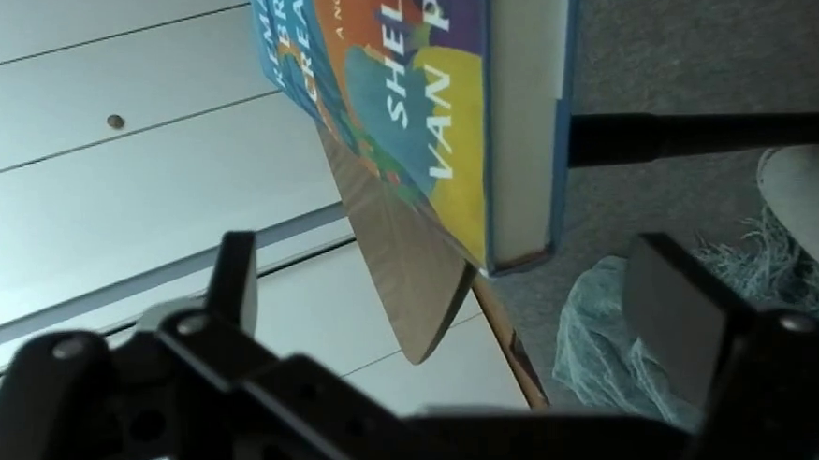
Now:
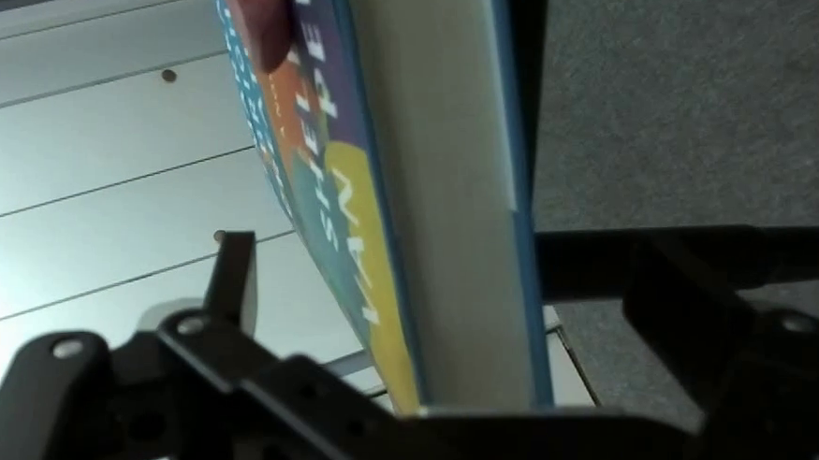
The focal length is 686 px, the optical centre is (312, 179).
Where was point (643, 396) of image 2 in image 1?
hidden
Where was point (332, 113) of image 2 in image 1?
[442, 26]
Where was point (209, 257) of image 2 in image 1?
[101, 142]
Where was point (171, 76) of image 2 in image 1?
out of view
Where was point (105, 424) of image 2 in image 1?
on the gripper
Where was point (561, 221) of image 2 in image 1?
hidden
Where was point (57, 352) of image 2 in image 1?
on the gripper
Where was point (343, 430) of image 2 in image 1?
on the gripper
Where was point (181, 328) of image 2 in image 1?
on the gripper
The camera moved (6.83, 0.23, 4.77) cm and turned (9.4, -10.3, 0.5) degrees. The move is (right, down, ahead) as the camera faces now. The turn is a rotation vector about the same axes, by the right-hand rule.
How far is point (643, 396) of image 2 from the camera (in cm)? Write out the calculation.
In image 1: hidden, so can't triangulate
Estimated depth ≈ 98.1 cm
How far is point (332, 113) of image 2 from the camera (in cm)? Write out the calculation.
In image 1: (442, 26)
Lens distortion: small
Without the rotation = (442, 26) rotated by (-9.4, 10.3, -0.5) degrees = (570, 135)
Disparity in x = 570 - 332 = 238 px
Pixels from centre = 570 - 312 = 258 px
Depth = (focal length · move right - pixels from centre · move ahead) / disparity = (686 · 6.83 - 258 · 4.77) / 238 = (4685.38 - 1230.66) / 238 = 3454.72 / 238 = 14.5 cm
